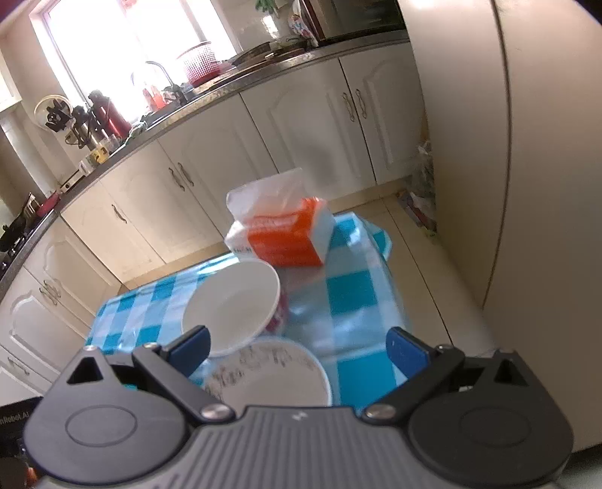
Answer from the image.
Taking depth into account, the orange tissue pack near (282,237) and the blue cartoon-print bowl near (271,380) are 16 centimeters apart.
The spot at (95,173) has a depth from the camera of 93 centimeters.
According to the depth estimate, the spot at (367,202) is 123 centimeters from the camera.
